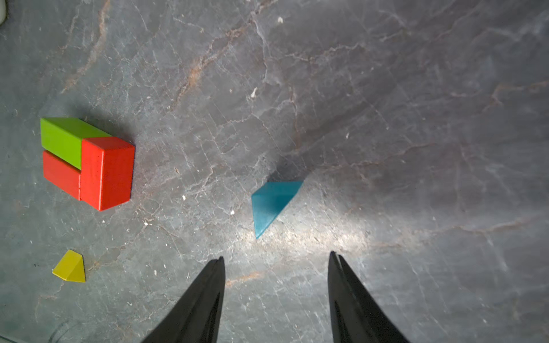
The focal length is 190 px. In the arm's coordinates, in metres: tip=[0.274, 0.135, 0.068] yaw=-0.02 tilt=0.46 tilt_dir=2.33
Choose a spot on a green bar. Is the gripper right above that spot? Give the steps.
Green bar: at (63, 132)
Going straight down, the gripper lands at: (296, 223)
Gap right in the picture ≈ -0.217 m
Gap up in the picture ≈ 0.067 m
Picture right, in the arm's axes = (cos(yaw), sin(yaw)) = (cos(-0.02), sin(-0.02)) = (1.000, -0.020)
Picture up, in the arm's axes = (-sin(yaw), cos(yaw)) = (0.020, 1.000)
Move = gap right · picture right + gap up · picture up = -0.217 · (1.000, -0.020) + 0.067 · (0.020, 1.000) = (-0.216, 0.071) m
Target = tip + move = (0.274, 0.135) + (-0.216, 0.071) = (0.058, 0.206) m
Distance to move = √((-0.216)² + 0.071²) = 0.227 m
Lined up (within 0.02 m)? 0.227 ≥ 0.02, so no
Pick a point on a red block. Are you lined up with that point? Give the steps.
Red block: at (107, 154)
Going straight down, the gripper lands at: (296, 223)
Gap right in the picture ≈ -0.168 m
Gap up in the picture ≈ 0.049 m
Picture right, in the arm's axes = (cos(yaw), sin(yaw)) = (cos(-0.02), sin(-0.02)) = (1.000, -0.020)
Picture up, in the arm's axes = (-sin(yaw), cos(yaw)) = (0.020, 1.000)
Move = gap right · picture right + gap up · picture up = -0.168 · (1.000, -0.020) + 0.049 · (0.020, 1.000) = (-0.167, 0.052) m
Target = tip + move = (0.274, 0.135) + (-0.167, 0.052) = (0.107, 0.187) m
Distance to move = √((-0.167)² + 0.052²) = 0.175 m
Lined up (within 0.02 m)? 0.175 ≥ 0.02, so no
